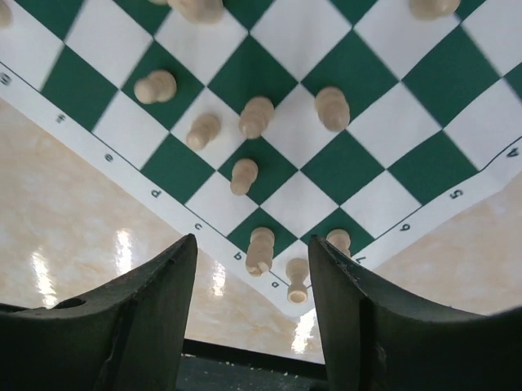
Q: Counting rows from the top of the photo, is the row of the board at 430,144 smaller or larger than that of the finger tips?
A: smaller
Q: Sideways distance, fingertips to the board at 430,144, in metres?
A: 0.102 m right
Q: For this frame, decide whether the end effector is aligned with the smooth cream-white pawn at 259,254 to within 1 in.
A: nope
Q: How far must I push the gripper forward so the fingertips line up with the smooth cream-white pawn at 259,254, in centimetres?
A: about 2.1 cm
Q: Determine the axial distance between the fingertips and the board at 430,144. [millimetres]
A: about 61 mm
